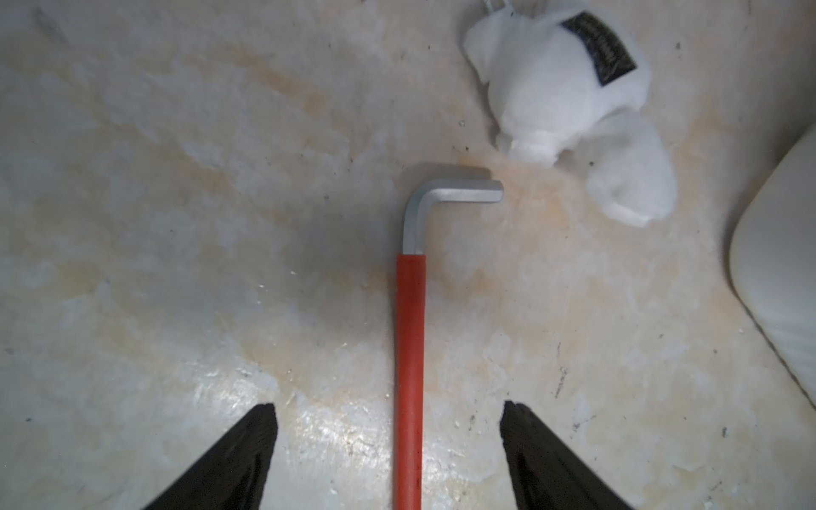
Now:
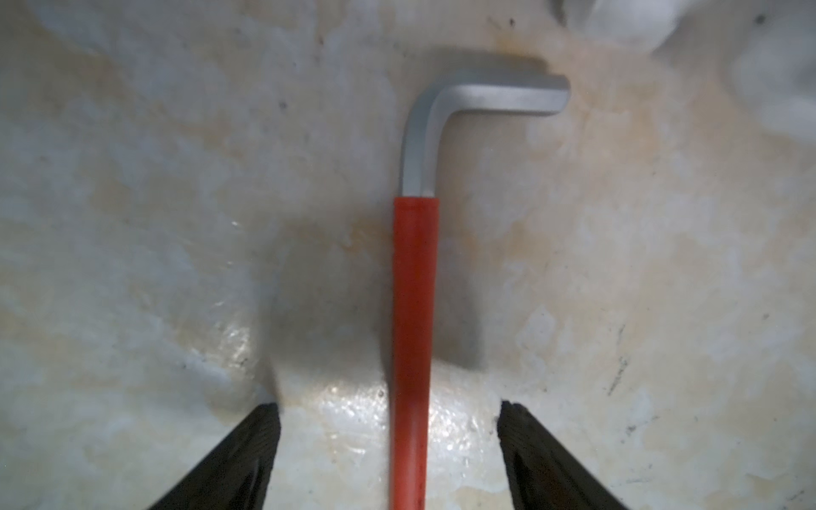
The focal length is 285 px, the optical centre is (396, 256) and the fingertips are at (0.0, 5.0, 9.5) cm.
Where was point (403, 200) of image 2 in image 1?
[403, 256]
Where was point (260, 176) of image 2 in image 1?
[309, 241]
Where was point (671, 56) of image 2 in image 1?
[566, 166]
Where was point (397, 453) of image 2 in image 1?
[400, 442]
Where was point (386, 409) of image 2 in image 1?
[391, 408]
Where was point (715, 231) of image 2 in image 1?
[613, 275]
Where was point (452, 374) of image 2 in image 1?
[439, 381]
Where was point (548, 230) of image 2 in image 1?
[500, 275]
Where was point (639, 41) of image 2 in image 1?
[542, 162]
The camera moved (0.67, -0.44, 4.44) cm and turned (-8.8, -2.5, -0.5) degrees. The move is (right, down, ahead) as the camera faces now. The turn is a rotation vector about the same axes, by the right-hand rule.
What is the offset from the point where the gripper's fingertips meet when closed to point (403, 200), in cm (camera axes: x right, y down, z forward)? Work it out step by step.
In image 1: (403, 256)
Lens distortion: small
Without the rotation = (403, 256) rotated by (8.8, 2.5, 0.5) degrees = (416, 212)
Parallax in x = 416 - 403 = 13 px
Pixels from centre = 416 - 396 = 20 px
Depth = (focal length × move right - pixels from centre × move ahead) / parallax = (285 × 0.67 - 20 × 4.44) / 13 = (190.95 - 88.8) / 13 = 102.15 / 13 = 7.9 cm
Right of the camera = (x - centre x) × depth / focal length = (403 - 396) × 7.9 / 285 = 0.2 cm
Down from the camera = (y - centre y) × depth / focal length = (200 - 256) × 7.9 / 285 = -1.6 cm
From the fingertips = (right, down, depth) - fingertips = (0.2, -1.6, 7.9) - (0.0, 5.0, 9.5) = (0.2, -6.6, -1.6) cm
Between the fingers? no
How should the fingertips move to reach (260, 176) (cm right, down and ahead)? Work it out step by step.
In image 1: (309, 241)
Lens distortion: small
Without the rotation = (309, 241) rotated by (8.8, 2.5, 0.5) degrees = (321, 196)
Parallax in x = 321 - 260 = 61 px
Pixels from centre = 321 - 396 = -75 px
Depth = (focal length × move right - pixels from centre × move ahead) / parallax = (285 × 0.67 - (-75) × 4.44) / 61 = (190.95 - (-333)) / 61 = 523.95 / 61 = 8.6 cm
Right of the camera = (x - centre x) × depth / focal length = (260 - 396) × 8.6 / 285 = -4.1 cm
Down from the camera = (y - centre y) × depth / focal length = (176 - 256) × 8.6 / 285 = -2.4 cm
From the fingertips = (right, down, depth) - fingertips = (-4.1, -2.4, 8.6) - (0.0, 5.0, 9.5) = (-4.1, -7.4, -0.9) cm
Between the fingers? no
